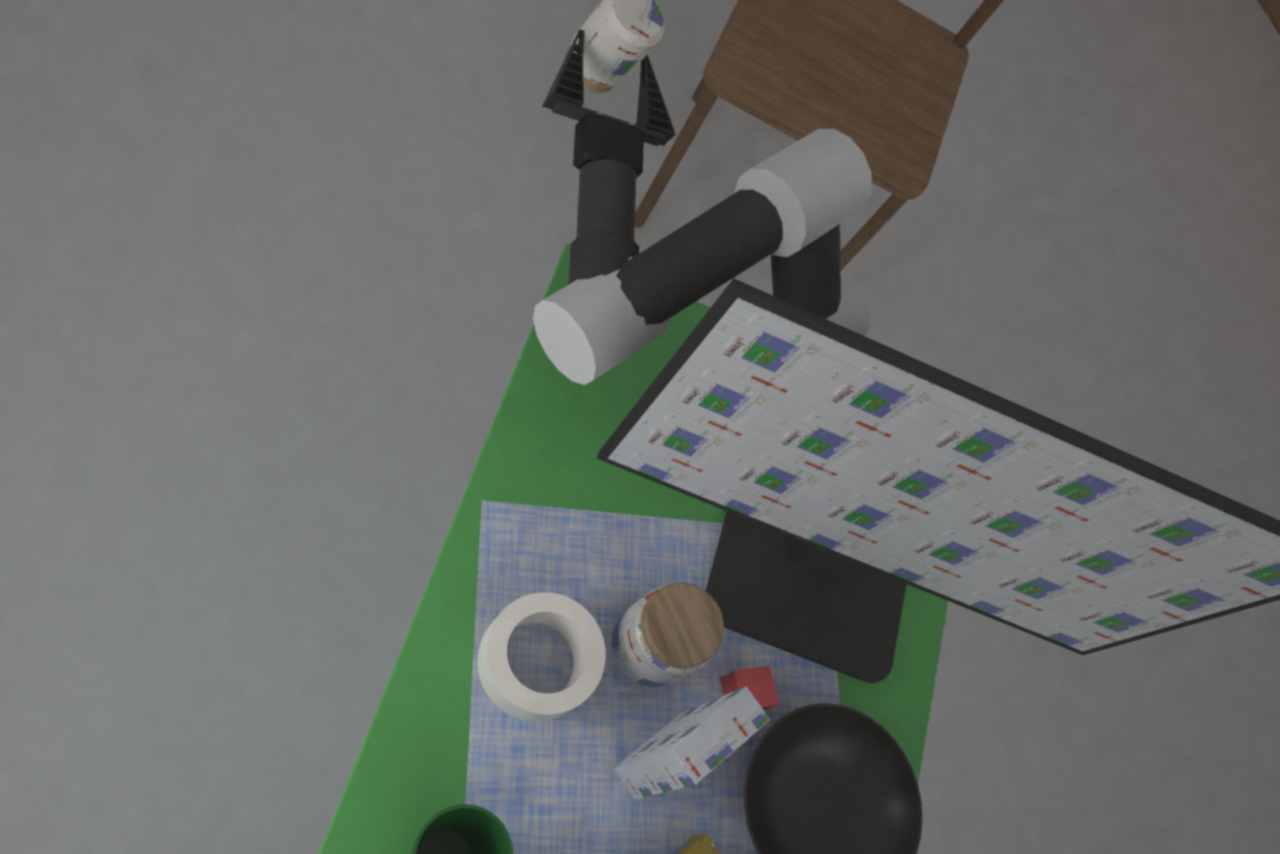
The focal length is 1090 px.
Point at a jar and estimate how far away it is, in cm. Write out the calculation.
Pixel: (618, 40)
Opposite edges: (584, 46), (653, 46)
Span in the image = 653 − 584 = 69 px
True span ≈ 6.8 cm
Distance = focal length × true span ÷ span in the image = 1090 × 6.8 ÷ 69 = 107.4 cm
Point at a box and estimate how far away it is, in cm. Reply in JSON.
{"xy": [692, 744], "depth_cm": 89.9}
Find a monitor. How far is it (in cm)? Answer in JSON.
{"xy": [920, 498], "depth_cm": 93.8}
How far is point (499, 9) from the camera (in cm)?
234.4
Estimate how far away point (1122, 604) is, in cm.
100.8
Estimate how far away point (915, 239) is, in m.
2.467
